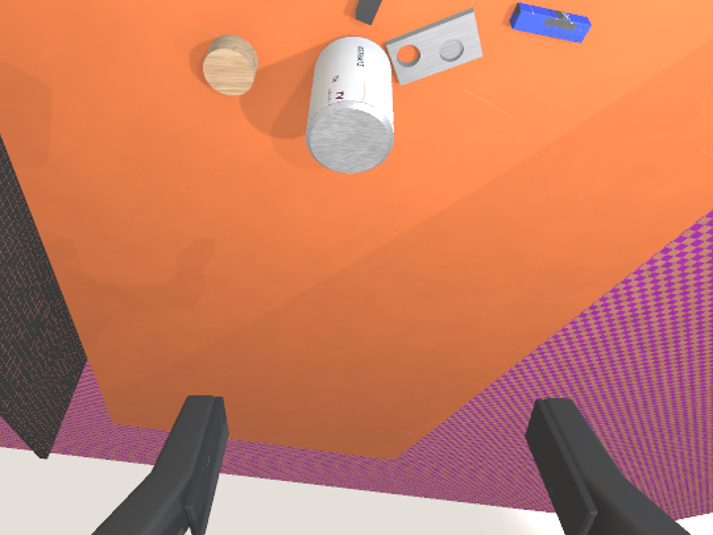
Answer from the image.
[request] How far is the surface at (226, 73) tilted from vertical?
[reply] about 90°
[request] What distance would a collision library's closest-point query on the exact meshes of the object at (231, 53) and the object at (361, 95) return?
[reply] about 5.6 cm
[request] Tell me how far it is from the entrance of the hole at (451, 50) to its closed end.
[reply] about 0.6 cm
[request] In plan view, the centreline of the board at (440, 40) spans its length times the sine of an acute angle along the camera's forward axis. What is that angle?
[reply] about 21°
